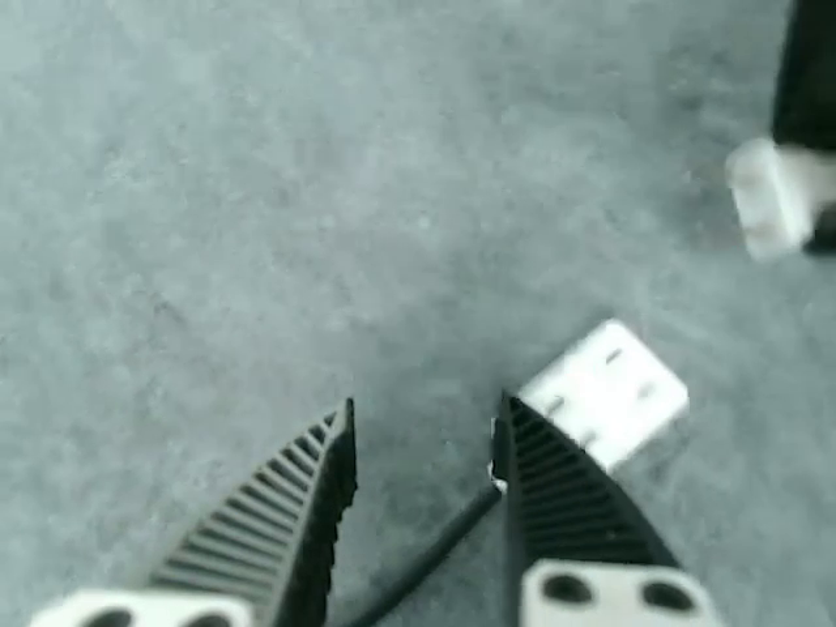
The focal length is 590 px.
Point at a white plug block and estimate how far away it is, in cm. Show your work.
Location: (608, 392)
Edge pixels: (568, 352), (644, 441)
Apparent span = √((644 − 568)² + (441 − 352)²) = 117 px
Real span ≈ 3.1 cm
Depth = focal length × real span ÷ apparent span = 590 × 3.1 ÷ 117 = 15.6 cm
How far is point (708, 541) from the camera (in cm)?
16.2
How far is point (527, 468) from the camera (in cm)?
10.9
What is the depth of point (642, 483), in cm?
17.0
